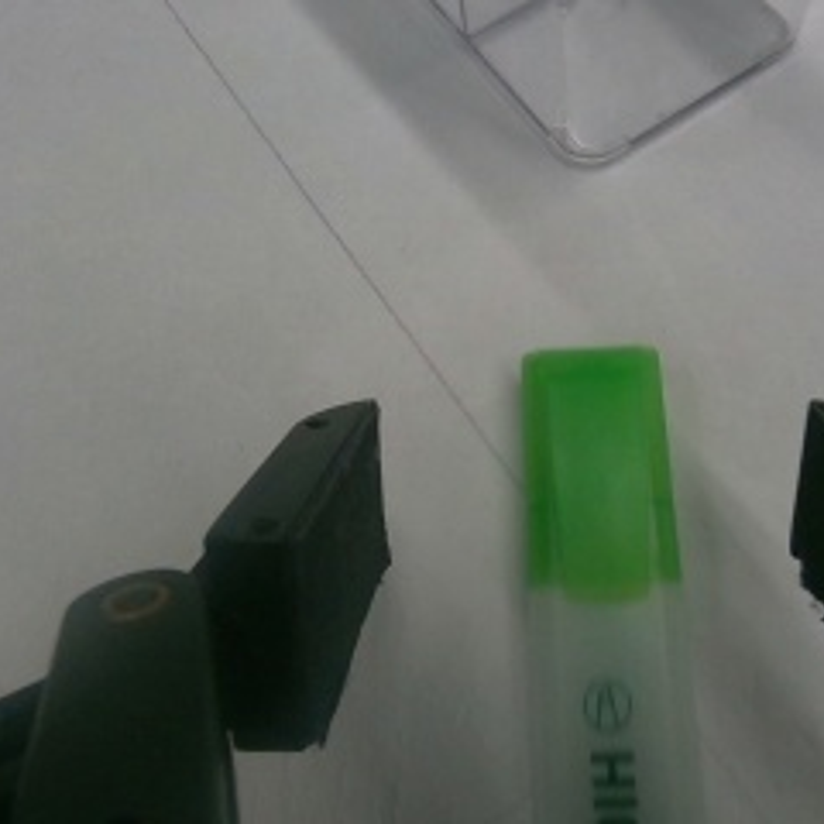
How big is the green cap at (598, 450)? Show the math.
Real size ≈ 4.0 cm
Edge pixels: (595, 352), (605, 599)
Apparent size = √((605 - 595)² + (599 - 352)²) = 247 px
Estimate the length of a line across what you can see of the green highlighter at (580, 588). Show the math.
Real size ≈ 2.2 cm
Edge pixels: (529, 591), (676, 584)
Apparent size = √((676 - 529)² + (591 - 584)²) = 147 px
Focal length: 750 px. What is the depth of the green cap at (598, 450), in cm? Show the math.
Distance from the camera = focal length · real size / apparent size = 750 · 4.0 / 247 = 12.1 cm
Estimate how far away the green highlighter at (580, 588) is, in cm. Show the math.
Distance from the camera = focal length · real size / apparent size = 750 · 2.2 / 147 = 11.2 cm
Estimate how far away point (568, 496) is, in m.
0.117
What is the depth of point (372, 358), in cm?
14.0
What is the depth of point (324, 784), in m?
0.119
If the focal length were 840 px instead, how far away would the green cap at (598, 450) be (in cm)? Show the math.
Distance from the camera = focal length · real size / apparent size = 840 · 4.0 / 247 = 13.6 cm
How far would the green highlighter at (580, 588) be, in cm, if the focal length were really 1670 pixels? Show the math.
Distance from the camera = focal length · real size / apparent size = 1670 · 2.2 / 147 = 25.0 cm
